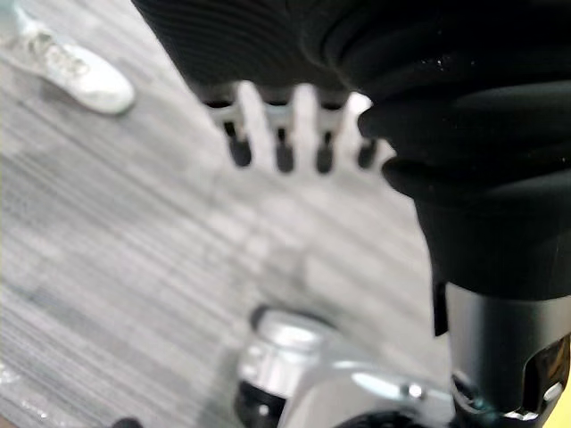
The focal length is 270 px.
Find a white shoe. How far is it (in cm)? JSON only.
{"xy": [66, 64], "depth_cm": 56.4}
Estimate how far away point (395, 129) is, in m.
0.070
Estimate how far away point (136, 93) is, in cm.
59.8
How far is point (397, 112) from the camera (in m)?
0.067
